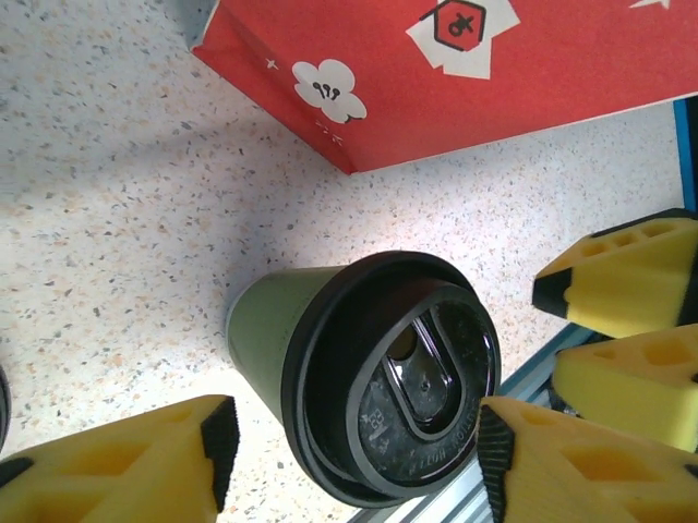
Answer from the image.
### Report the depth value at the spot at pixel [630, 96].
(A) 6.3 centimeters (B) 13.0 centimeters
(B) 13.0 centimeters

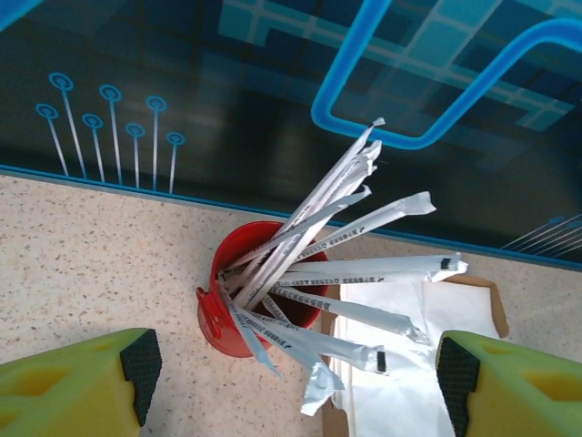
### Report the depth value at the spot at pixel [227, 68].
(A) 17.0 centimeters (B) 27.7 centimeters (C) 72.9 centimeters (D) 44.9 centimeters
(B) 27.7 centimeters

